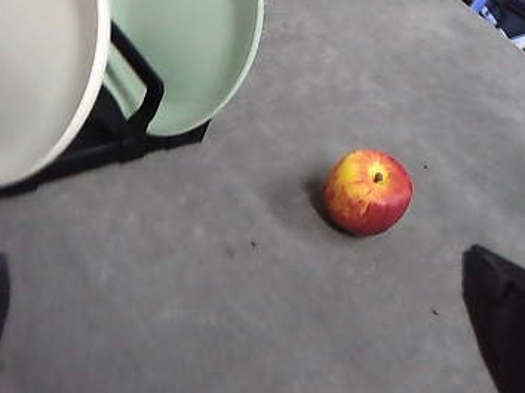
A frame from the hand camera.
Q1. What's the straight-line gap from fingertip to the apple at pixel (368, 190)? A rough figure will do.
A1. I'd put it at 45 centimetres.

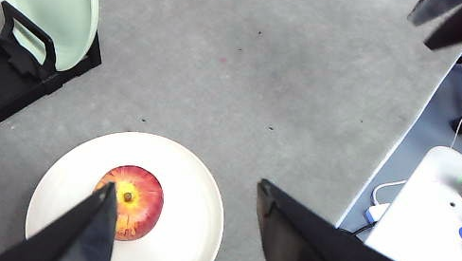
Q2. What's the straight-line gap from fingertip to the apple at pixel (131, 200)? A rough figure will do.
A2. I'd put it at 32 centimetres.

